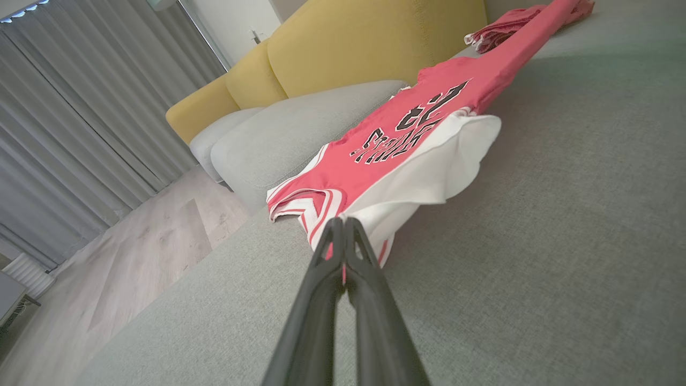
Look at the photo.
is point column 89, row 89 behind point column 259, row 197 depth-wise
A: Yes
B: No
A: Yes
How much farther than point column 87, row 317 is point column 77, row 79 from the camera?
A: 1.76m
B: 0.72m
C: 2.74m
D: 1.13m
D: 1.13m
I'm trying to tell which is farther from the camera, point column 235, row 32 or point column 163, row 255.
A: point column 163, row 255
B: point column 235, row 32
B: point column 235, row 32
From this vantage point, how far off is point column 57, row 350?
A: 1.97m
B: 3.20m
C: 1.21m
C: 1.21m
Measure how far point column 57, row 350 and point column 259, row 197 are from each other.
A: 1.55m
B: 0.95m
A: 1.55m
